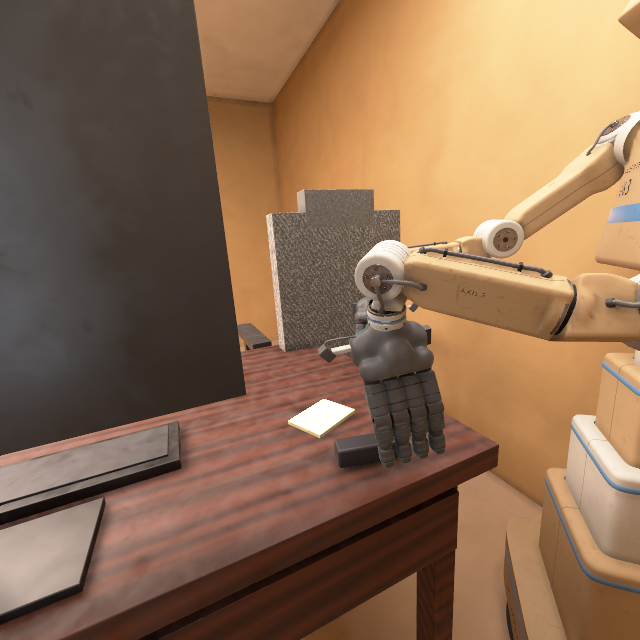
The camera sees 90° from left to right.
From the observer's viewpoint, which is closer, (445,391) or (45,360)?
(45,360)

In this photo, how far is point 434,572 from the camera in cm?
69.9

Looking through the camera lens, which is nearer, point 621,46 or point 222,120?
point 621,46

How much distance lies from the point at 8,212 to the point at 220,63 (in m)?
3.212

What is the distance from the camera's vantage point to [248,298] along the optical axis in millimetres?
3859

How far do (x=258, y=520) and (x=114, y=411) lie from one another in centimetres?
26.5

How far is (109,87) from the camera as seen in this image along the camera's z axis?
1.201 feet

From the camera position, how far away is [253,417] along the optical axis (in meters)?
0.786

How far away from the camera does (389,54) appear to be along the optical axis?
177.9 cm

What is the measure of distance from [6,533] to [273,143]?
12.920 ft

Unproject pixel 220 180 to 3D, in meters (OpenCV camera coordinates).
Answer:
(-1.087, -1.525, 3.494)

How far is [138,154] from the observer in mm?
389

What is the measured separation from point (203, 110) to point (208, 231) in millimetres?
149

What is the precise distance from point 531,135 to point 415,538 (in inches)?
54.05

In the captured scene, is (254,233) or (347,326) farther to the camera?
(254,233)

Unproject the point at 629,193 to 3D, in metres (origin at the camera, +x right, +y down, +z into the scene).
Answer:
(0.613, -0.251, 0.633)

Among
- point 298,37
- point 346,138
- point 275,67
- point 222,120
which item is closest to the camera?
point 346,138

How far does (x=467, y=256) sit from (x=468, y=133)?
4.340 ft

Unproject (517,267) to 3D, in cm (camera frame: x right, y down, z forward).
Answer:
(24.6, -6.5, 39.9)

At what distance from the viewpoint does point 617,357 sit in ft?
2.407

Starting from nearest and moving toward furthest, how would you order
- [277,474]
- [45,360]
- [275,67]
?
[45,360] < [277,474] < [275,67]

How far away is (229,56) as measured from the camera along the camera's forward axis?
104.39 inches

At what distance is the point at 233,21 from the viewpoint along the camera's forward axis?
88.50 inches
